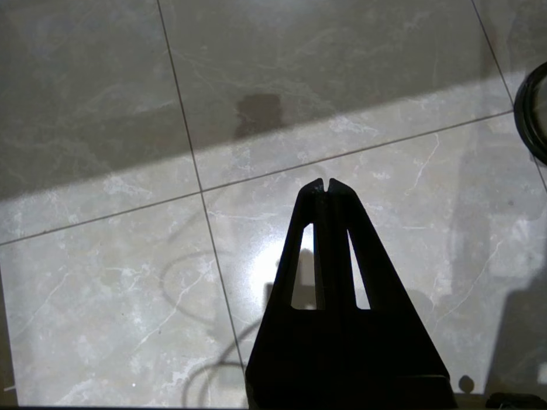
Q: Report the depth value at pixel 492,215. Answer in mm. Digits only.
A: 668
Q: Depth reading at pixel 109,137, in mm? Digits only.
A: 740
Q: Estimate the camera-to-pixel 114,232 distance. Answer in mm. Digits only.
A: 702
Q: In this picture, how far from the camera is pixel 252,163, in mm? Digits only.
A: 716
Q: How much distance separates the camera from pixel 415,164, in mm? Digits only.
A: 697
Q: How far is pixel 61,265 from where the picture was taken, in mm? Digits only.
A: 699
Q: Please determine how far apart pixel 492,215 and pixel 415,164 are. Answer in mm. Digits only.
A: 165
